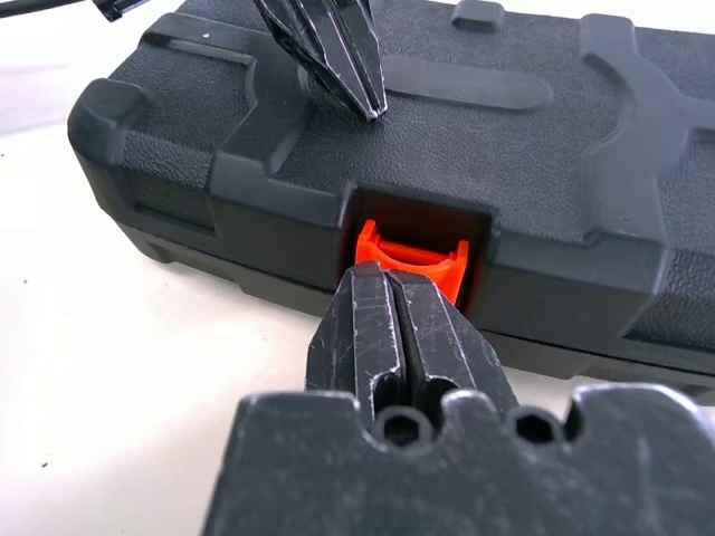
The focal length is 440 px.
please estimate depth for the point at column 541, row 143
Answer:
~5.0 inches
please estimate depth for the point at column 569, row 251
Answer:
~4.1 inches
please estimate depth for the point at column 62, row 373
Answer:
~5.9 inches
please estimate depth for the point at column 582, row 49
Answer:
~6.3 inches
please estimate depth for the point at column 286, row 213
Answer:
~4.7 inches
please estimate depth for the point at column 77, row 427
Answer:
~5.5 inches
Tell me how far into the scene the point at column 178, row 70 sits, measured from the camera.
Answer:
~6.0 inches
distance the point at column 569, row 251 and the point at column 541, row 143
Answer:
~1.5 inches
